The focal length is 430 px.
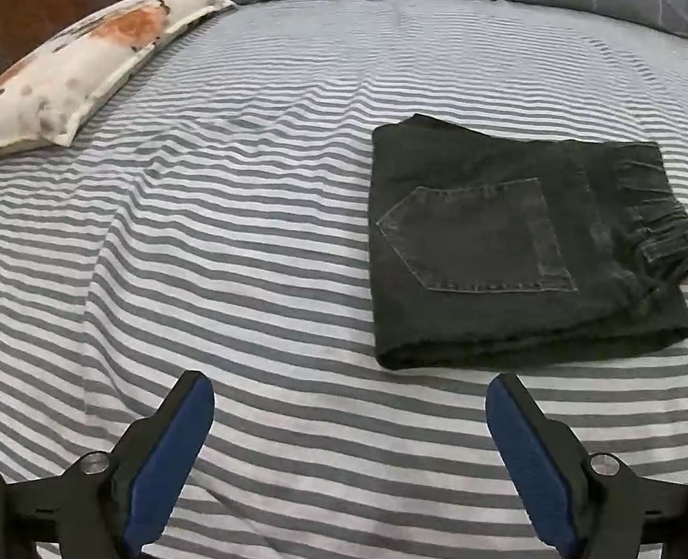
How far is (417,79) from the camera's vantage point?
49.9 cm

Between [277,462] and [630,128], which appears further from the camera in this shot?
[630,128]

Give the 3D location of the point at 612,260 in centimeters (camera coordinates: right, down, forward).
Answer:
(21.1, -1.3, 28.7)

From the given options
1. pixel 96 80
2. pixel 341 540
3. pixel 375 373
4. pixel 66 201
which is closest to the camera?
pixel 341 540

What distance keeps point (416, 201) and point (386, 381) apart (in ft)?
0.51

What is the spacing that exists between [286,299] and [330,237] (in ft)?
0.21

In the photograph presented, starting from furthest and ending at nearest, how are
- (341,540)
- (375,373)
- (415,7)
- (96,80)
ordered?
(415,7) → (96,80) → (375,373) → (341,540)

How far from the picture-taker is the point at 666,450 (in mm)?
196

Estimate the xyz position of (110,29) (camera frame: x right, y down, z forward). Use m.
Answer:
(-0.417, -0.438, 0.575)

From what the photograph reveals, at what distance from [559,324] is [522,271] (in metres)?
0.05

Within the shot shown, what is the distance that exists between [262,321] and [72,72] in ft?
1.76

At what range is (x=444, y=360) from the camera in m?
0.26

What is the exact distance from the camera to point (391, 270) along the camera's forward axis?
0.973 ft

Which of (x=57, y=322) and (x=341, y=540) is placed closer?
(x=341, y=540)

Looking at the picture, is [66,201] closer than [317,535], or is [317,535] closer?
[317,535]

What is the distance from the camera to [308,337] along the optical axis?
280 millimetres

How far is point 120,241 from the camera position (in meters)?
0.35

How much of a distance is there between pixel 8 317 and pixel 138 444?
1.175 feet

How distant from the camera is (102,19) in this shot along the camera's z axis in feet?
2.08

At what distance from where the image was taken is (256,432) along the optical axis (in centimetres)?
24.3

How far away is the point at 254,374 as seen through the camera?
268 millimetres

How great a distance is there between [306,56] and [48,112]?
39.5cm

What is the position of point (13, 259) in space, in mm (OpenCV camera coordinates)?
(-358, -18, 358)
